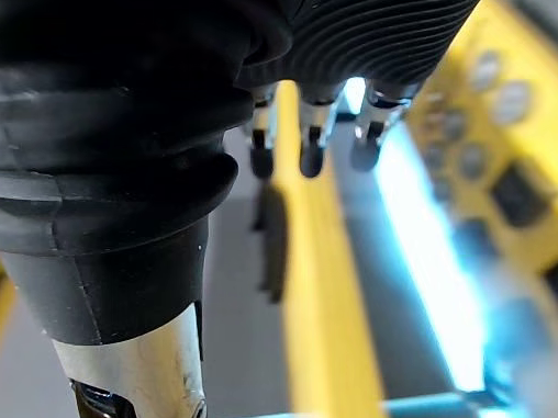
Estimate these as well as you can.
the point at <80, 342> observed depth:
0.07 meters.
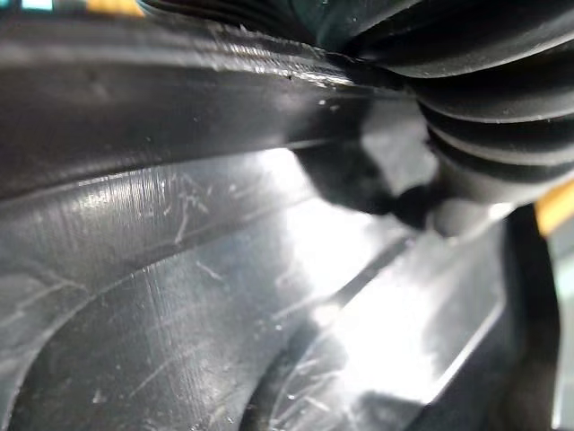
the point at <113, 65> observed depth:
0.04 meters.
